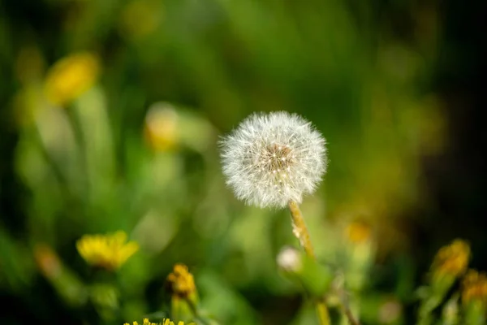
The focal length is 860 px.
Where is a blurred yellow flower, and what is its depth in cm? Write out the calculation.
Location: (106, 249)
Edges: (77, 249), (137, 249)
Apparent size = 137 − 77 = 60 px
Physical size ≈ 3.2 cm
Distance = focal length × physical size / apparent size = 860 × 3.2 / 60 = 45.9 cm
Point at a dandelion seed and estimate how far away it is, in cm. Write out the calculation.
Location: (273, 159)
Edges: (222, 167), (325, 151)
Apparent size = √((325 − 222)² + (167 − 151)²) = 104 px
Physical size ≈ 4.3 cm
Distance = focal length × physical size / apparent size = 860 × 4.3 / 104 = 35.6 cm
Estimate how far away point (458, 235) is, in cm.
59.9
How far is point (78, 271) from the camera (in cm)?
56.2
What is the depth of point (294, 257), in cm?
36.7
